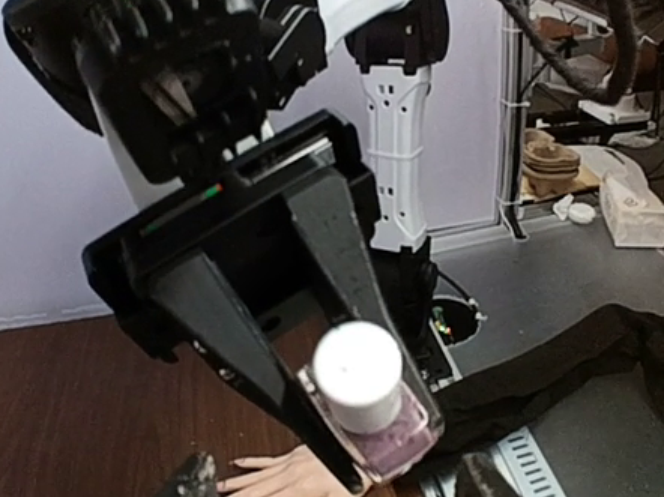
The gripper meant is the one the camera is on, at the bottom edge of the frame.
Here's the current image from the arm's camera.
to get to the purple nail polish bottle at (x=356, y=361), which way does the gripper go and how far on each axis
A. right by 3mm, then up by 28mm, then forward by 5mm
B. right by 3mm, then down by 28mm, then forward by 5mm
A. right by 3mm, then up by 28mm, then forward by 5mm
